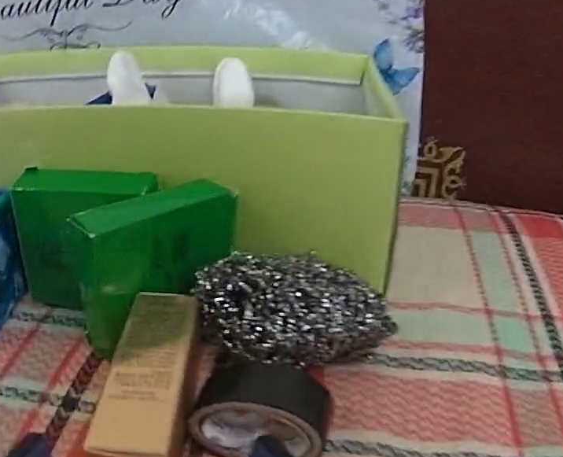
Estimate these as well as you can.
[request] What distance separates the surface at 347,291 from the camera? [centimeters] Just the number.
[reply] 21.6
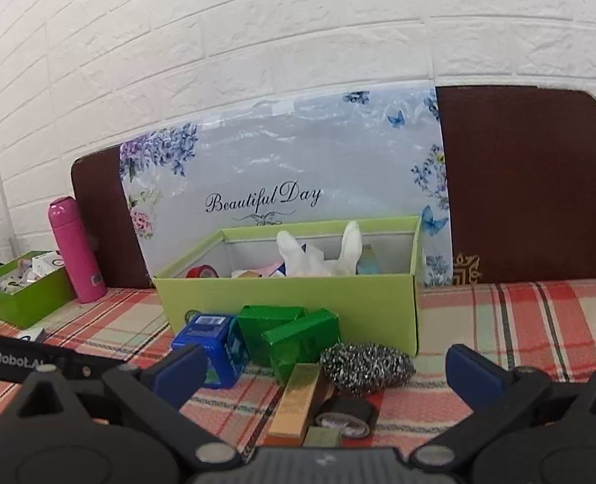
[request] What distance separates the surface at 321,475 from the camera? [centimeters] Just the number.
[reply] 5.0
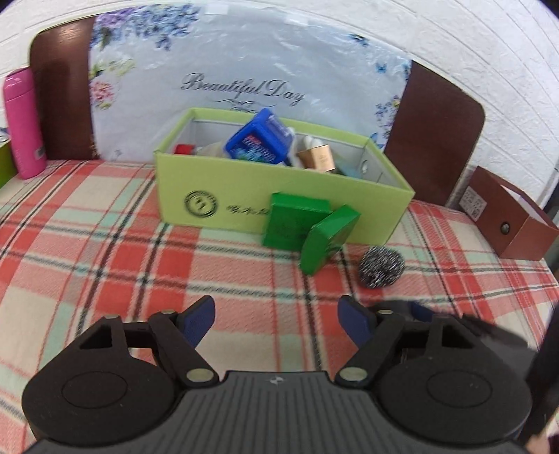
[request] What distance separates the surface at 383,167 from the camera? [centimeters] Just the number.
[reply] 32.7
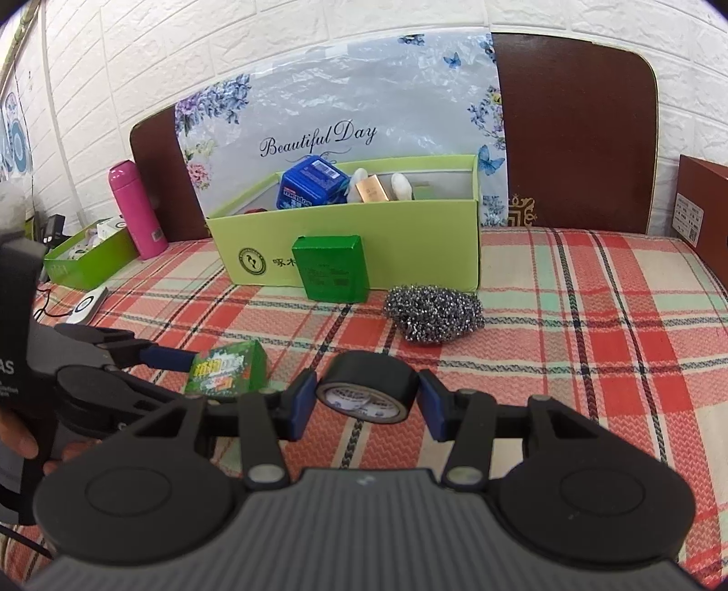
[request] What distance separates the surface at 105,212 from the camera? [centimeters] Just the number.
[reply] 65.9
